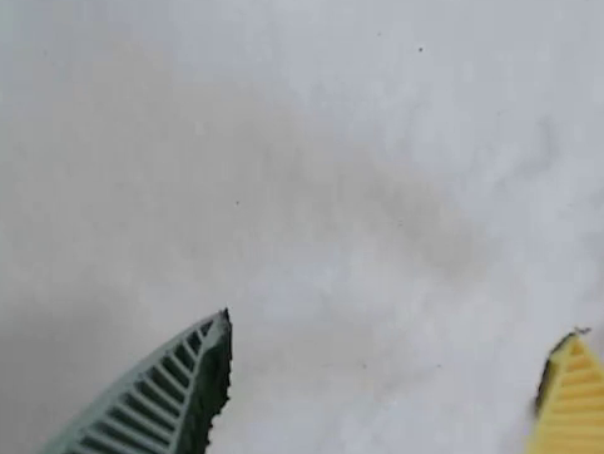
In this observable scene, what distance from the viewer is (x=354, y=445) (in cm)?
15.5

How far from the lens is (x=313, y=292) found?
0.516 feet

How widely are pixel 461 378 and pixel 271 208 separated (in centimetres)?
7.0

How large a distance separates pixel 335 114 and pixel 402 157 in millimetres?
22

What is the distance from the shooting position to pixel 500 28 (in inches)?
6.23

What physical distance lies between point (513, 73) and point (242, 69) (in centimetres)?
7.4

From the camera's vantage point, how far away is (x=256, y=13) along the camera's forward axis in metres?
0.161

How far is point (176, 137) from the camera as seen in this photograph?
16.0cm

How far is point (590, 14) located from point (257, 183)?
100mm

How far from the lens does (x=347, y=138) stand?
15.9 cm

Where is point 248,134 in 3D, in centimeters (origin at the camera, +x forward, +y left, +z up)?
(16.0, 1.5, 2.6)

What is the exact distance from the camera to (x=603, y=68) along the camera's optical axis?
6.18 inches

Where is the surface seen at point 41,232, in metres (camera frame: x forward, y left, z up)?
(0.160, 0.075, -0.002)

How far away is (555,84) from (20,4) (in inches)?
5.98

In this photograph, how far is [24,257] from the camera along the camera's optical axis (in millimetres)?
160

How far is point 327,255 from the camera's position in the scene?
0.158 meters

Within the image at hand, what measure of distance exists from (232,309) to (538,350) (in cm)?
8.4

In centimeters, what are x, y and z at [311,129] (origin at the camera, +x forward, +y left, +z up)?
(15.9, -0.3, 2.7)
